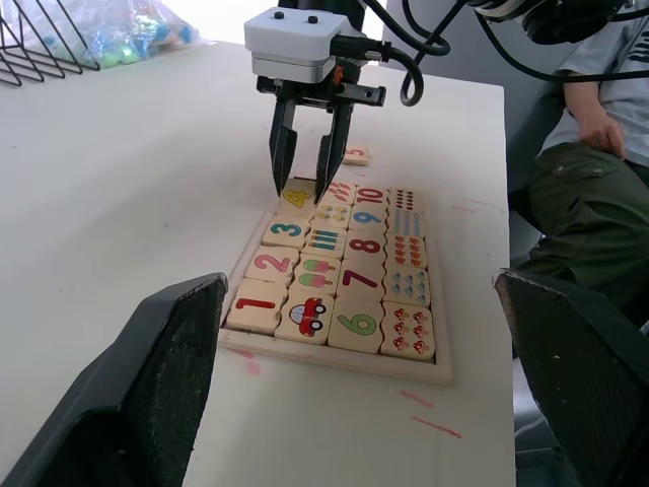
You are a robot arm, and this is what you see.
Where along the depth axis is pixel <29, 62>, counting from the camera in cm?
Answer:
57.5
How much distance lies between pixel <386, 178> and pixel <56, 42>, point to point in cm?
Answer:
56.4
What depth does the camera see pixel <86, 62> at in cm?
Answer:
58.9
How much distance separates the camera from pixel <162, 374> in cm?
Answer:
6.4
Compute the norm of the vector from pixel <539, 329> to pixel <86, 62>. I need it in cm.
Answer:
70.2
Say the depth of pixel <386, 178>. I need it in cm.
Answer:
38.0
Which is more close to camera, pixel <368, 218> or pixel <539, 329>?
Answer:
pixel <539, 329>
Could you tell me how far apart pixel <162, 374> and pixel <368, 218> really are in cm?
Answer:
25.4
